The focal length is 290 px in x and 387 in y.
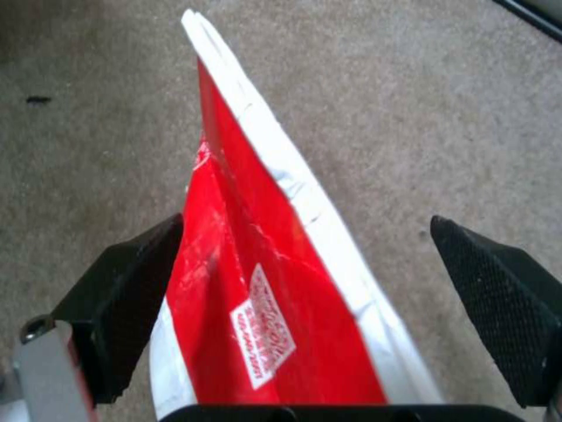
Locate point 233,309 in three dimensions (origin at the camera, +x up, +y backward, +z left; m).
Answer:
(-0.035, -0.132, 0.022)

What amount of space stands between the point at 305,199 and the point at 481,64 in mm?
263

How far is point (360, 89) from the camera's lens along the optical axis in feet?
0.792

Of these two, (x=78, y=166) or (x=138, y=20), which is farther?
(x=138, y=20)

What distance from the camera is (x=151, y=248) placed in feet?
0.308

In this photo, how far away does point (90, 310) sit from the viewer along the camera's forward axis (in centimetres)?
7.0

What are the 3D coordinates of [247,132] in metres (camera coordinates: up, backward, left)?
(0.021, -0.105, 0.012)

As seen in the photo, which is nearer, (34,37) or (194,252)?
(194,252)

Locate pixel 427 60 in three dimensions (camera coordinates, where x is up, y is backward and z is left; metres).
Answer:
(0.102, -0.263, -0.134)

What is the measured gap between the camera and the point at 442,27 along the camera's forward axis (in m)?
0.286

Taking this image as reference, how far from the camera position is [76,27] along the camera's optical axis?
0.815 feet

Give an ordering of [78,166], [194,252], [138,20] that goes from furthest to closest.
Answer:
[138,20]
[78,166]
[194,252]

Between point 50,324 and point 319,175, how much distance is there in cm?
16.4

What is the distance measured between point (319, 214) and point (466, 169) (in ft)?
0.577

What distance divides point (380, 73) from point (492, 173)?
0.348 feet

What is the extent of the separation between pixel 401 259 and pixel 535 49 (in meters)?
0.241

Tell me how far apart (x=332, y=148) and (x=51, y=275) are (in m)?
0.188

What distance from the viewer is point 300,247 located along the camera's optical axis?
0.098m

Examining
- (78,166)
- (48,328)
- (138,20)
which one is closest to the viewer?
(48,328)

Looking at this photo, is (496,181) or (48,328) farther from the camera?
(496,181)

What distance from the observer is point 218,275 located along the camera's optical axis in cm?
13.8

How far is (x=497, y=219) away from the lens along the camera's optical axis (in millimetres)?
198

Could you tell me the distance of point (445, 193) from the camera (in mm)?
205
